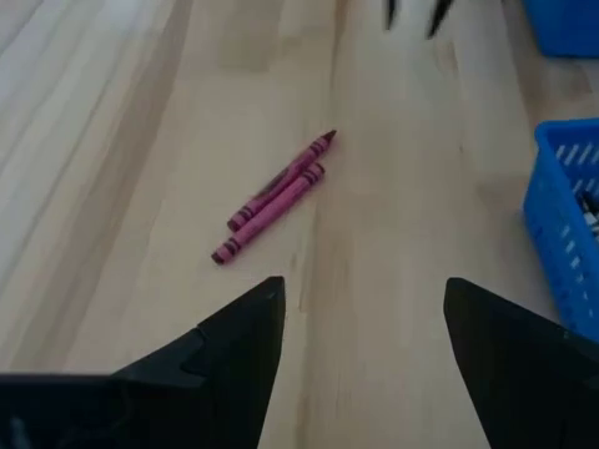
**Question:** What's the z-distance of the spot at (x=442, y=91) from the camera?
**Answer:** 10.8 in or so.

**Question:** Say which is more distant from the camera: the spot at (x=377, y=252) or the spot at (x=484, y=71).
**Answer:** The more distant is the spot at (x=484, y=71).

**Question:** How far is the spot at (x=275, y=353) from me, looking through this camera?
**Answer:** Close to 3.7 in.

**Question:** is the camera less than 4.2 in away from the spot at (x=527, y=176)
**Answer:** No

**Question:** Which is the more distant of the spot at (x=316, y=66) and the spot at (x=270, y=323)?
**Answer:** It would be the spot at (x=316, y=66).

